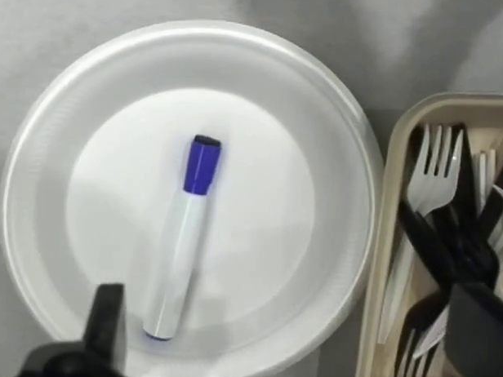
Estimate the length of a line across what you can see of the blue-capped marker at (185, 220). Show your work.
True span ≈ 13.3 cm
Opposite edges: (158, 338), (205, 136)
Apparent span = √((205 − 158)² + (338 − 136)²) = 207 px
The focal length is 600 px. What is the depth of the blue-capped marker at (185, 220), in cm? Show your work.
Depth = focal length × true span ÷ apparent span = 600 × 13.3 ÷ 207 = 38.6 cm
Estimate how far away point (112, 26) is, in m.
0.334
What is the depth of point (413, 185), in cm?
34.5
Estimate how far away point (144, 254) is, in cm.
37.7
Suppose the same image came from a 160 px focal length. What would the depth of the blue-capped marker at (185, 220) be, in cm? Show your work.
Depth = focal length × true span ÷ apparent span = 160 × 13.3 ÷ 207 = 10.3 cm
